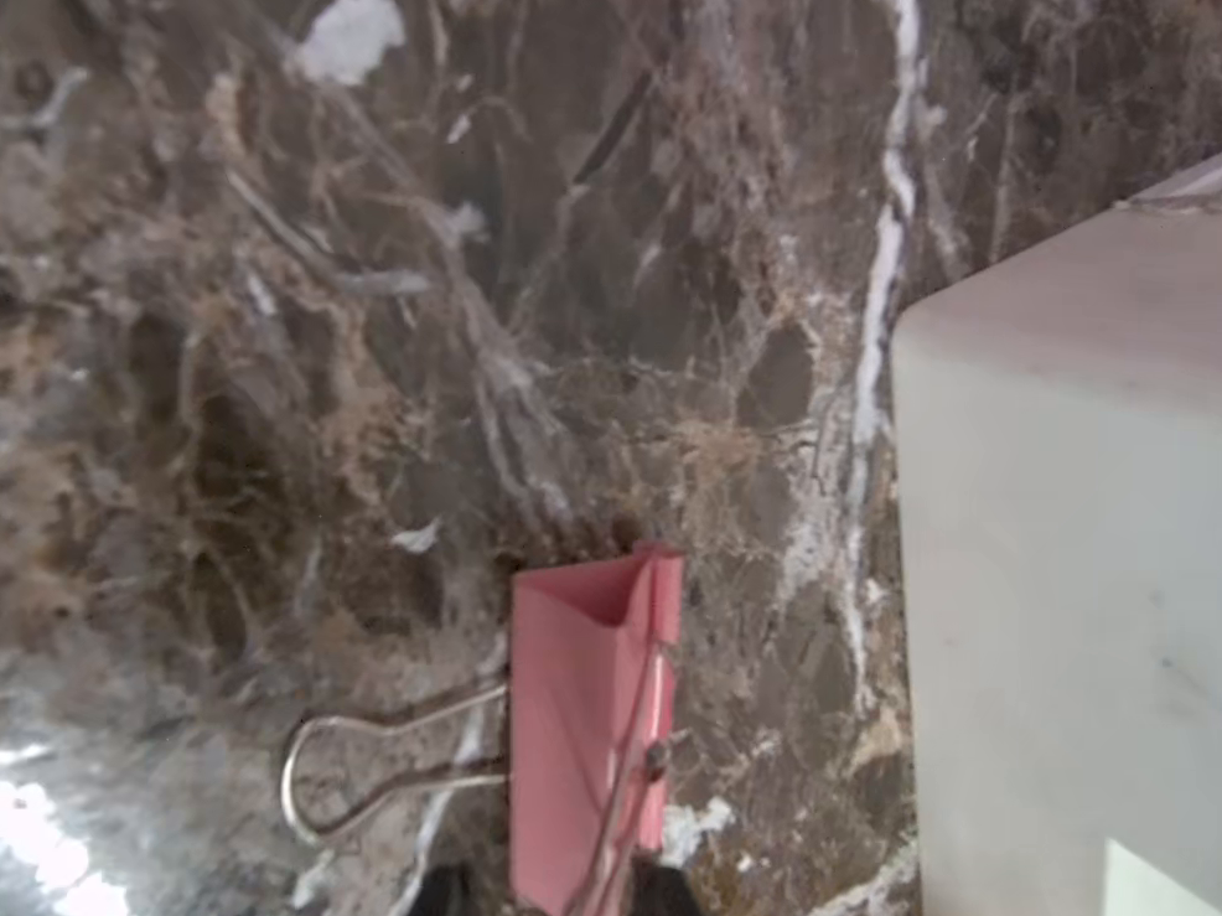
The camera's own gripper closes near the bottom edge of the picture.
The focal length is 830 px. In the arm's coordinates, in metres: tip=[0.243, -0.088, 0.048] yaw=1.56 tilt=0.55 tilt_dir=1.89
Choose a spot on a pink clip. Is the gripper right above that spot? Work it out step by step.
Pink clip: at (585, 728)
Where the gripper would land: (436, 737)
Error right in the picture: about 0.015 m
Error up in the picture: about 0.007 m
Picture right, in the arm's axes = (cos(yaw), sin(yaw)) = (cos(1.56), sin(1.56)) = (0.011, 1.000)
Picture up, in the arm's axes = (-sin(yaw), cos(yaw)) = (-1.000, 0.011)
Move = error right * picture right + error up * picture up = 0.015 * (0.011, 1.000) + 0.007 * (-1.000, 0.011) = (-0.007, 0.015) m
New position = tip + move = (0.243, -0.088) + (-0.007, 0.015) = (0.236, -0.073) m
Distance to move = sqrt((-0.007)^2 + 0.015^2) = 0.017 m
Lined up (within 0.02 m)? 0.017 < 0.02, so yes
